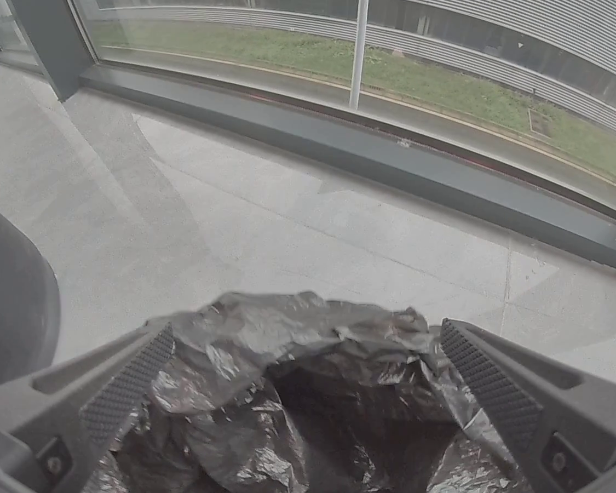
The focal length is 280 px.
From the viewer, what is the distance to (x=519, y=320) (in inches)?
13.89

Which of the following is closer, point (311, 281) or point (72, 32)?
point (311, 281)

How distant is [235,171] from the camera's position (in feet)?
1.569

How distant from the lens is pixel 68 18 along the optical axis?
1.558 ft

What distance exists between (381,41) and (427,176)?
0.710 ft

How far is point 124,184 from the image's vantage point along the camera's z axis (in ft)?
1.543

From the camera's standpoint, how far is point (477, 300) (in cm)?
37.1

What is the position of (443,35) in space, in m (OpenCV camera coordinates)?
(0.186, -0.270, 0.290)

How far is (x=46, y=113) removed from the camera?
1.975 ft

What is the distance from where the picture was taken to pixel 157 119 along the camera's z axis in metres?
0.552

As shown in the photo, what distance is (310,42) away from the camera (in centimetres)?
38.0

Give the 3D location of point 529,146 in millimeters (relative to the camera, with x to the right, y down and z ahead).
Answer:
(356, -141, 365)

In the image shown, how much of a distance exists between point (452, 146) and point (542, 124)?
5.99 inches

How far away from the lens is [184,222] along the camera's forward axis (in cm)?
43.3

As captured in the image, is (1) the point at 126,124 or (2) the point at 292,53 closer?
(2) the point at 292,53

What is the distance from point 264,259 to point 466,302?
288mm

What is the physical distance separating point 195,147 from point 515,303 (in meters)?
0.607

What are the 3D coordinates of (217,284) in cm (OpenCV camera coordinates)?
(-12.4, 5.5, 39.0)

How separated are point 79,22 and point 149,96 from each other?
409mm

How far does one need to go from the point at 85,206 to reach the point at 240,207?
313 millimetres
